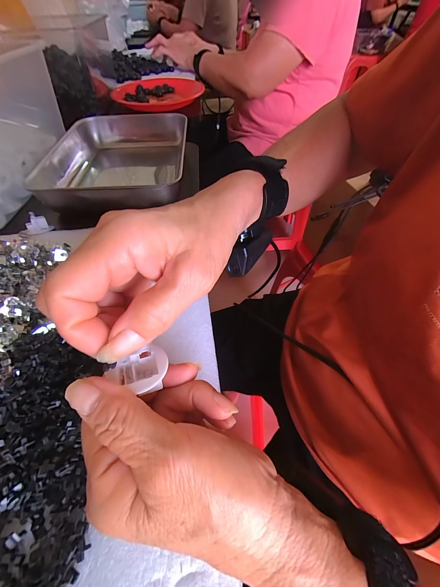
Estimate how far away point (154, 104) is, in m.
0.592
